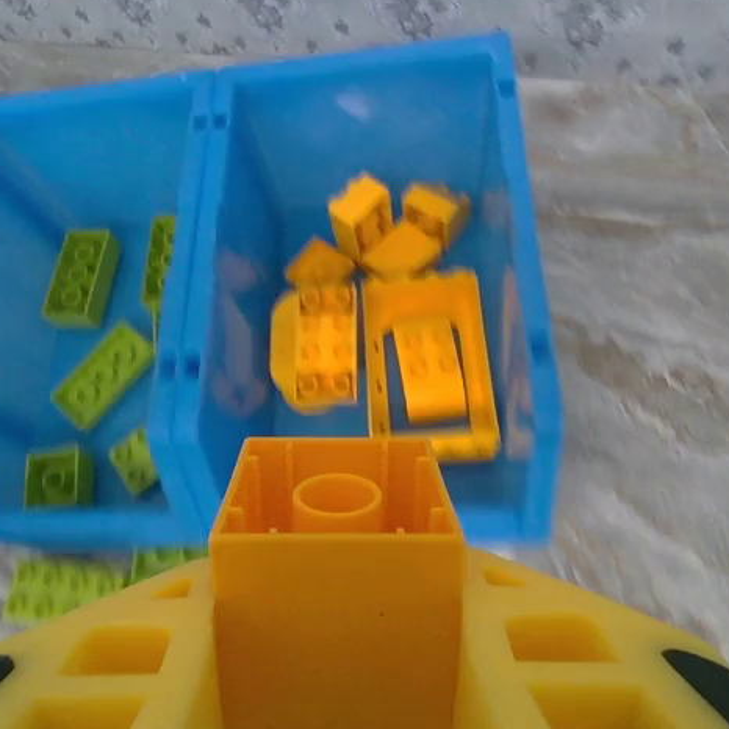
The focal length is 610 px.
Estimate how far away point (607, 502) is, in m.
0.314
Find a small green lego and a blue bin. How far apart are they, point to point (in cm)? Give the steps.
Small green lego: at (60, 474), depth: about 34.6 cm
Blue bin: at (41, 165), depth: about 37.7 cm
Difference across the image: about 18.8 cm
Depth difference = 37.7 - 34.6 = 3.1 cm
Total distance = sqrt(difference across the image^2 + depth difference^2) = sqrt(18.8^2 + 3.1^2) = 19.1 cm
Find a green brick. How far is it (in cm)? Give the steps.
Location: (122, 357)
Opposite edges: (66, 417), (141, 335)
Size in pixels = sqrt((141 - 66)^2 + (417 - 335)^2) = 111 px
True size: about 6.6 cm
Distance from the camera = focal length * true size / size in pixels = 610 * 6.6 / 111 = 36.3 cm
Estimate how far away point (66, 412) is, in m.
0.367
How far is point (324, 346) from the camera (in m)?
0.315
